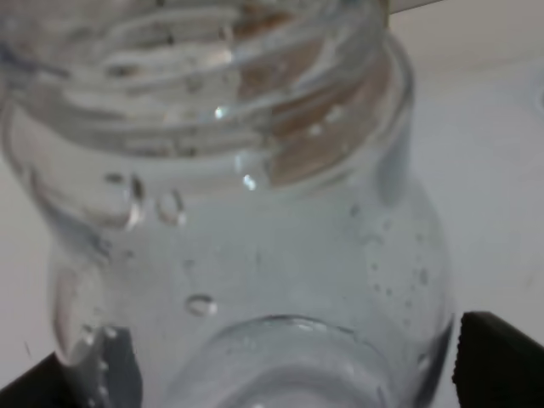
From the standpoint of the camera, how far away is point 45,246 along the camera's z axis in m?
0.207

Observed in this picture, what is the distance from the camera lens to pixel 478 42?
11.69 inches

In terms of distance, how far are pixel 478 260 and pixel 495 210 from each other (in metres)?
0.027

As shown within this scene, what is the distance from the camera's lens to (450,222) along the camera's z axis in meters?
0.189

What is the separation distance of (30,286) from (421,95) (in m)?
0.196

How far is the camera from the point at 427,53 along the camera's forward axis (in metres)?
0.292

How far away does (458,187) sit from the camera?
0.667ft

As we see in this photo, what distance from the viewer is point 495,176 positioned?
206mm

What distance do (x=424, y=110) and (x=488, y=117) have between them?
0.028 metres

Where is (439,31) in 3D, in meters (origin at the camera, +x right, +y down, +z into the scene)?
(0.101, -0.101, 0.313)

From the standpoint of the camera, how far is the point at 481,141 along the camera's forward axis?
0.224m

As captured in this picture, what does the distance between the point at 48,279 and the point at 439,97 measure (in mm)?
194

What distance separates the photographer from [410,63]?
11.25 inches

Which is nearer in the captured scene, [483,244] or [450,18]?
[483,244]

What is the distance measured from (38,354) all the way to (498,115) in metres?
0.211

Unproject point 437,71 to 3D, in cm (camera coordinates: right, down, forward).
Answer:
(8.8, -6.8, 27.6)

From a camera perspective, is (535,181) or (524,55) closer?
(535,181)

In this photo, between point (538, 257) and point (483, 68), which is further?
point (483, 68)

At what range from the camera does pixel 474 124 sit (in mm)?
235

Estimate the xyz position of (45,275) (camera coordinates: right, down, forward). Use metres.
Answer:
(-0.084, 0.028, 0.193)

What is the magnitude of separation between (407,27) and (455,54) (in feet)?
0.152
